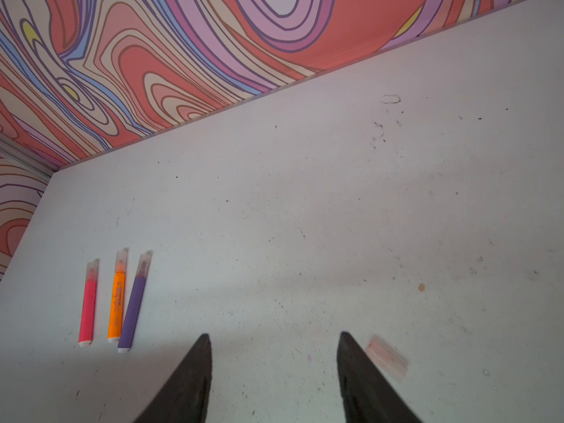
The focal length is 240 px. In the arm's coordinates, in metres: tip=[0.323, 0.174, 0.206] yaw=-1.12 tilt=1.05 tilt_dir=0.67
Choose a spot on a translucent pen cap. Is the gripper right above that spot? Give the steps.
Translucent pen cap: at (143, 263)
Where the gripper would land: (331, 355)
Gap right in the image ≈ -0.285 m
Gap up in the image ≈ 0.128 m
Image right, in the arm's axes = (cos(yaw), sin(yaw)) = (cos(-1.12), sin(-1.12)) = (0.436, -0.900)
Image up, in the arm's axes = (-sin(yaw), cos(yaw)) = (0.900, 0.436)
Move = gap right * image right + gap up * image up = -0.285 * (0.436, -0.900) + 0.128 * (0.900, 0.436) = (-0.009, 0.312) m
Goal = tip + move = (0.323, 0.174) + (-0.009, 0.312) = (0.314, 0.486) m
Length of the move = sqrt((-0.009)^2 + 0.312^2) = 0.312 m
Lined up (within 0.02 m)? 0.312 >= 0.02, so no
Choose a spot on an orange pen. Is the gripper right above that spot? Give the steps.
Orange pen: at (122, 254)
Where the gripper would land: (331, 355)
Gap right in the image ≈ -0.343 m
Gap up in the image ≈ 0.150 m
Image right, in the arm's axes = (cos(yaw), sin(yaw)) = (cos(-1.12), sin(-1.12)) = (0.436, -0.900)
Image up, in the arm's axes = (-sin(yaw), cos(yaw)) = (0.900, 0.436)
Move = gap right * image right + gap up * image up = -0.343 * (0.436, -0.900) + 0.150 * (0.900, 0.436) = (-0.015, 0.374) m
Goal = tip + move = (0.323, 0.174) + (-0.015, 0.374) = (0.308, 0.548) m
Length of the move = sqrt((-0.015)^2 + 0.374^2) = 0.374 m
Lined up (within 0.02 m)? 0.374 >= 0.02, so no
